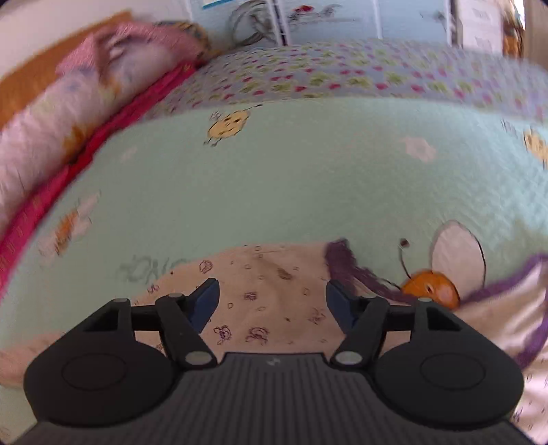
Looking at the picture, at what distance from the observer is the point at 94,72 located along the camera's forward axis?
54.0cm

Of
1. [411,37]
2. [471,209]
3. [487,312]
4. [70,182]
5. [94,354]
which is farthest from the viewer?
[411,37]

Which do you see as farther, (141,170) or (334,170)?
(141,170)

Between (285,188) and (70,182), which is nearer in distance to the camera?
(285,188)

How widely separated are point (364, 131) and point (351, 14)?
1.662 m

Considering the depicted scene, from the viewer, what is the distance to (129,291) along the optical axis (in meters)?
0.252

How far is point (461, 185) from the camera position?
0.790 ft

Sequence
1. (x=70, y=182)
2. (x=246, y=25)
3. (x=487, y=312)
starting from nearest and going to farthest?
(x=487, y=312) → (x=70, y=182) → (x=246, y=25)

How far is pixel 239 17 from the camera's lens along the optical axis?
1.465 metres

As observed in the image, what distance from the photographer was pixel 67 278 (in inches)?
11.37

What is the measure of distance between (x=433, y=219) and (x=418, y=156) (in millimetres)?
108

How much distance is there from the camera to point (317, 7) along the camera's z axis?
4.239 ft

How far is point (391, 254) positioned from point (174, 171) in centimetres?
34.3

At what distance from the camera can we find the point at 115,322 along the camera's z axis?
7.2 centimetres

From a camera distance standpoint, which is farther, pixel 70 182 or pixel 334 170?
pixel 70 182

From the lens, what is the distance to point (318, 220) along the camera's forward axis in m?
0.258

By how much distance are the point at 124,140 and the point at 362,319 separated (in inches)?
28.09

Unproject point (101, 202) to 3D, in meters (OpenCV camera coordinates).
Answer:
(-0.321, -0.039, 0.395)

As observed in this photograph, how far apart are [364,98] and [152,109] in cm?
69.5

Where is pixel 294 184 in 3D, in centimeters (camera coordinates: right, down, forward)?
(2.3, -4.7, 30.2)

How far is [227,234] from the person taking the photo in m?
0.273

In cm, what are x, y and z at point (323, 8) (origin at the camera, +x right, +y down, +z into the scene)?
(33.4, -150.2, 129.1)

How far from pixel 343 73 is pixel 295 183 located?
1.436 ft
